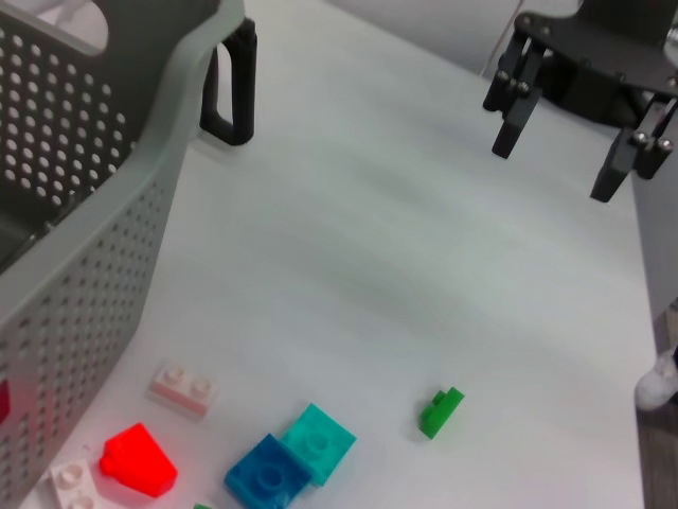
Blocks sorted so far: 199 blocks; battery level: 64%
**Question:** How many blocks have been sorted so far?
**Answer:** So far, 199 blocks have been sorted.

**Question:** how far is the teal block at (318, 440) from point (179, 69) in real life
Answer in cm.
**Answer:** About 21.0 cm.

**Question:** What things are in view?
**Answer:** I can see a grey perforated basket with a black handle, several toy blocks in different colours, a white tabletop and a black gripper.

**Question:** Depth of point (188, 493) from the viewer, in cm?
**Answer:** About 31.0 cm.

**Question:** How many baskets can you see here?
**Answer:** There is one basket.

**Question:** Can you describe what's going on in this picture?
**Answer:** A white table holds a few scattered toy building blocks next to a grey plastic basket with small holes in its sides. Black gripper fingers reach in from the upper right, and they aren't holding anything.

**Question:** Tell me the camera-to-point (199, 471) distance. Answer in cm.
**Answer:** About 31.9 cm.

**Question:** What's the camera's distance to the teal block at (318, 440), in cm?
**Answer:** About 34.4 cm.

